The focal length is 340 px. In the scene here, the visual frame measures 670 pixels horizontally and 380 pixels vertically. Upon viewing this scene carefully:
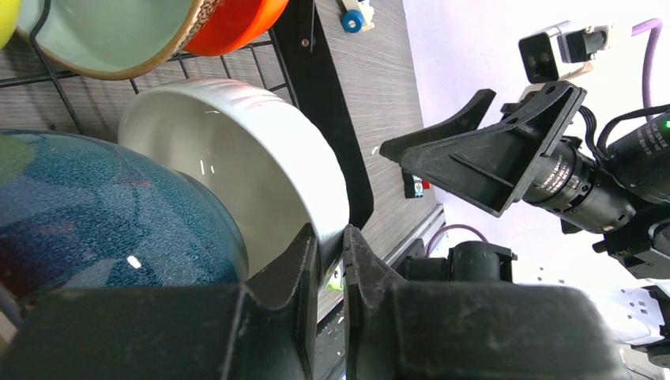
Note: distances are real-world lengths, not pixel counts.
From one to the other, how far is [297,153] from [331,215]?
0.087 ft

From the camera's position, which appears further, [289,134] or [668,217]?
[668,217]

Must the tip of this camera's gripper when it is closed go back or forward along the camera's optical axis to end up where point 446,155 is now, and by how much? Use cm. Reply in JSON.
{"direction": "forward", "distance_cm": 8.9}

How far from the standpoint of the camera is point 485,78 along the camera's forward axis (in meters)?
0.682

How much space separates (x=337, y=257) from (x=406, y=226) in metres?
0.458

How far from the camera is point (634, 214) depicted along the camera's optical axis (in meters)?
0.282

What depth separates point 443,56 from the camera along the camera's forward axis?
0.711 m

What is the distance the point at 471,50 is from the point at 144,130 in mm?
693

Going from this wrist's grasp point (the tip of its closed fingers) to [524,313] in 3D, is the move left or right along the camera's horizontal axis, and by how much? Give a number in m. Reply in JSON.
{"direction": "right", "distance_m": 0.021}

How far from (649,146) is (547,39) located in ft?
0.353

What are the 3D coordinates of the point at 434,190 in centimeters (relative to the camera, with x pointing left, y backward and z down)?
(-22.5, -76.7, -0.4)

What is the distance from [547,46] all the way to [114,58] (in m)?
0.299

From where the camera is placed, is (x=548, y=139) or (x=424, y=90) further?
(x=424, y=90)

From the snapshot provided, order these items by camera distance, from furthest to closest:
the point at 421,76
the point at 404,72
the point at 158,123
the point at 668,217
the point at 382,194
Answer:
the point at 421,76 → the point at 404,72 → the point at 382,194 → the point at 668,217 → the point at 158,123

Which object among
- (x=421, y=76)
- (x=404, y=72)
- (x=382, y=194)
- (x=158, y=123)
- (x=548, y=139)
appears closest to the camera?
(x=158, y=123)

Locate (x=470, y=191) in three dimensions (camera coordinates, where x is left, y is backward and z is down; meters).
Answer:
(-0.098, -0.245, -0.001)

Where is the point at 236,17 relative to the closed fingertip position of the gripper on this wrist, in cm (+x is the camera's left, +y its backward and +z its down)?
(4.9, -3.0, -11.0)

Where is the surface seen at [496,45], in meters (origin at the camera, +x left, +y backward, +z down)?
(-0.316, -0.661, -0.286)

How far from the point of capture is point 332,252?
0.132 meters

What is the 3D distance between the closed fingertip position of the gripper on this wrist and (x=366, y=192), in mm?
163

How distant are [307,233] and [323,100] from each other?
0.627 ft

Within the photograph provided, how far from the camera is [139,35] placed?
149 mm

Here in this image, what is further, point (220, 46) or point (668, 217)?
point (668, 217)

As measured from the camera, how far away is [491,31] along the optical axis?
66.1 cm

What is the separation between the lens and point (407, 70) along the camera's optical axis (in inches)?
27.02

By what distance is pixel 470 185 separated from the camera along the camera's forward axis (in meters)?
0.245

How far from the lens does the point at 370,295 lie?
0.072 meters
